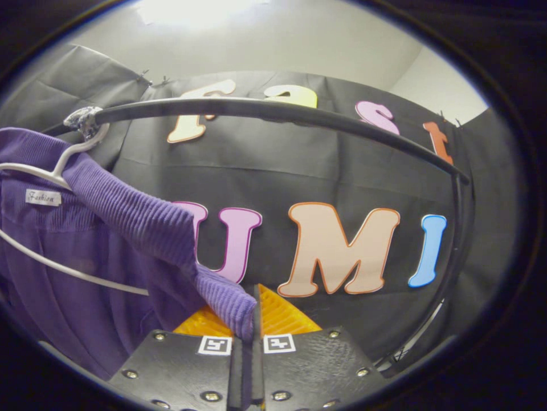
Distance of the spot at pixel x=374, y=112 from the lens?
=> 57.6 centimeters from the camera.
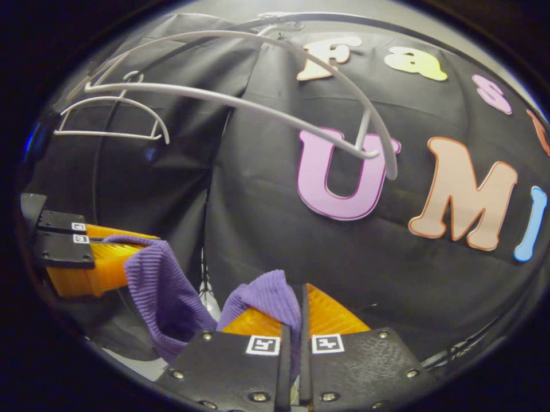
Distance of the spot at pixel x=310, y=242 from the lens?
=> 52.1 centimeters from the camera.
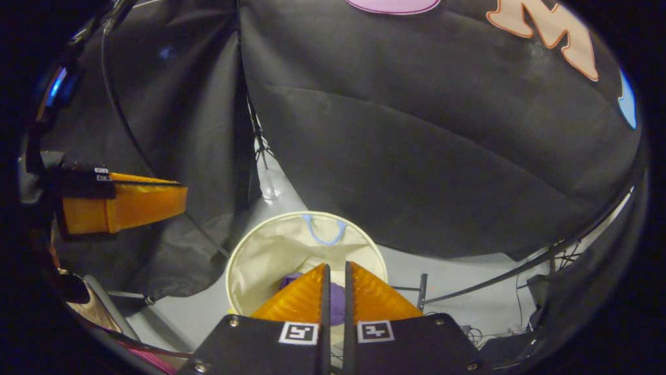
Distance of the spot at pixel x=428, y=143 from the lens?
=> 47.1 centimeters from the camera.
